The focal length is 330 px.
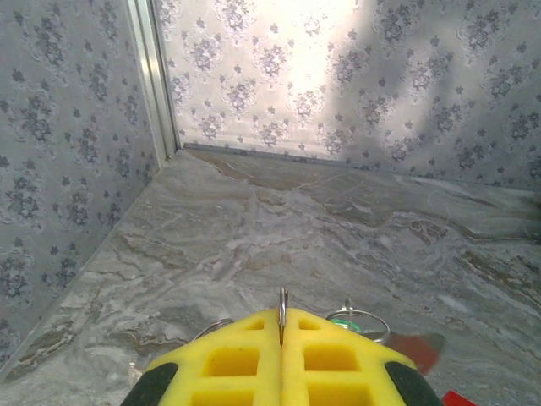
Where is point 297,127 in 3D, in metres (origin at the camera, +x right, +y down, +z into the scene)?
(0.040, -0.135, 0.590)

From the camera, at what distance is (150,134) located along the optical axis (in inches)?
23.76

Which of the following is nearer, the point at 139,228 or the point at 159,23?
the point at 139,228

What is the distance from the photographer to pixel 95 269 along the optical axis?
403mm

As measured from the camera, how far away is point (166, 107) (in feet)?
1.955

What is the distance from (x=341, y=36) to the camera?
491 mm

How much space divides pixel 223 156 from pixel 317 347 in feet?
1.829

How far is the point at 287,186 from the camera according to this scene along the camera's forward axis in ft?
1.781

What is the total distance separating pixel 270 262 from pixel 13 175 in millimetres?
296

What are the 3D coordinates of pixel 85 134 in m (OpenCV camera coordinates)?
(-0.250, -0.091, 0.436)

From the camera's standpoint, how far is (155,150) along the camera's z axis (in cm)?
62.7

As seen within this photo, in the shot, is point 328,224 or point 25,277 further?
point 328,224

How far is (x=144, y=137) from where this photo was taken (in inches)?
23.03

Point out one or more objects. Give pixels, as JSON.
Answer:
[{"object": "keyring", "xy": [283, 301]}]

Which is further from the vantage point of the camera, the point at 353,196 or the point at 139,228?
the point at 353,196

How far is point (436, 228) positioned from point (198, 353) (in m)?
0.477

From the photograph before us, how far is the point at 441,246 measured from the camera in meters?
0.448

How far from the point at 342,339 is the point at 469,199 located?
1.795 feet
